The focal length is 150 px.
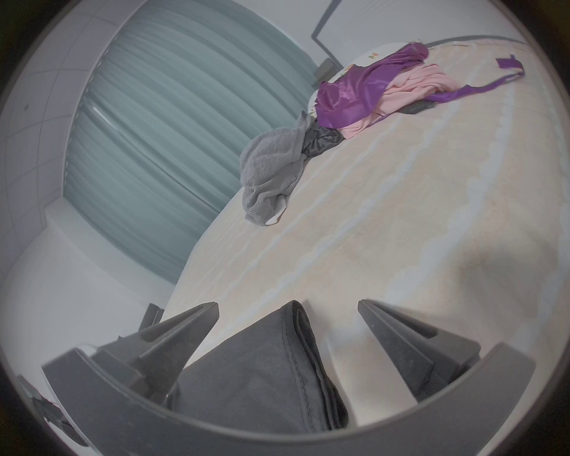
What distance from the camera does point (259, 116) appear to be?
44.74 inches

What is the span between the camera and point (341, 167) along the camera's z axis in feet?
0.692

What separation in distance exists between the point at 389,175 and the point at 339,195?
0.062 m

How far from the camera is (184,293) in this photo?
0.532m

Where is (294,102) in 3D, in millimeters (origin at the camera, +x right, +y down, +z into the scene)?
(84, -1097, 1109)

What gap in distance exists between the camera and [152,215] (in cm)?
143.7

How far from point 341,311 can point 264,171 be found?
0.263 metres

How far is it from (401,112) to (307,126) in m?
0.209

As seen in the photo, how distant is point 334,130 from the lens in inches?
10.94

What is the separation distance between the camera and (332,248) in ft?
0.453

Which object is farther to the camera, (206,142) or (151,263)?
(151,263)

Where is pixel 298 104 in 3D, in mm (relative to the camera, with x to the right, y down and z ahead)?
(124, -1086, 1122)

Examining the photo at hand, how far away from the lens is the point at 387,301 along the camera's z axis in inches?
3.06

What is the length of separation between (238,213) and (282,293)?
451 millimetres

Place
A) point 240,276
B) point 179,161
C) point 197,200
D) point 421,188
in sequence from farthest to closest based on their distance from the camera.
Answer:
point 197,200, point 179,161, point 240,276, point 421,188

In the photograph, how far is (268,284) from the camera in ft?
0.579

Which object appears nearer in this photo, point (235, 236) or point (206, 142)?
point (235, 236)

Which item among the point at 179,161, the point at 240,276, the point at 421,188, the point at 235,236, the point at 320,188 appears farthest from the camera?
the point at 179,161

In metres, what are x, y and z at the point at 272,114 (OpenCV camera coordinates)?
(-0.104, -0.984, 1.144)

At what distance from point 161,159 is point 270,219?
1626 mm

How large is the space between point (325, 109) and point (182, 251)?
7.011ft

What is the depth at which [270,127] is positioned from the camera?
46.95 inches
